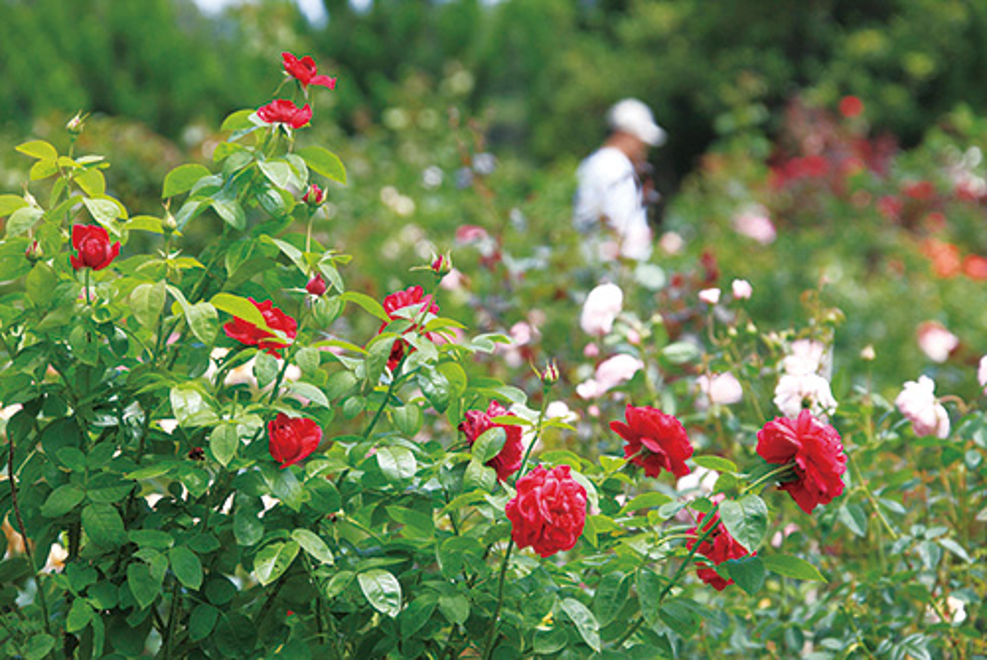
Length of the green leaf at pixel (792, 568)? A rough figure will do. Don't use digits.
Six centimetres
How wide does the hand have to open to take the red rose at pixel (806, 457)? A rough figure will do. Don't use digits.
Eight centimetres
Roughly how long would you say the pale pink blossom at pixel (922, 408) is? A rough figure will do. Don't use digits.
Seven centimetres
